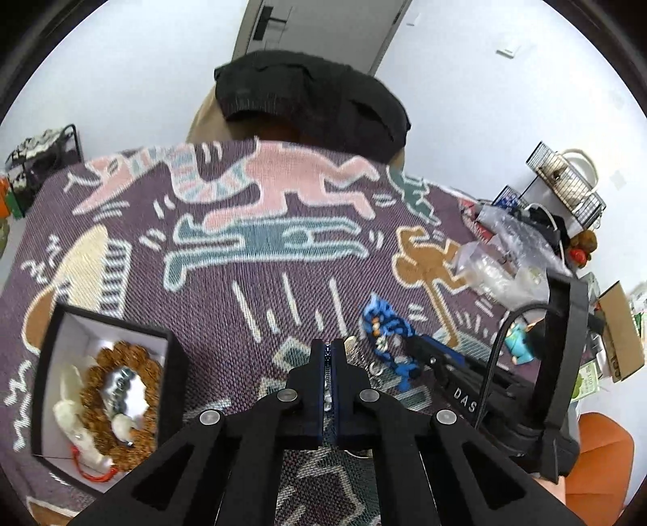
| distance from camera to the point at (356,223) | 32 centimetres |
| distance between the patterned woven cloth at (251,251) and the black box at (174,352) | 14 centimetres |
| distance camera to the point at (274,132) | 46 centimetres |
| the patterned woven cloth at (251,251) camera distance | 24 centimetres |
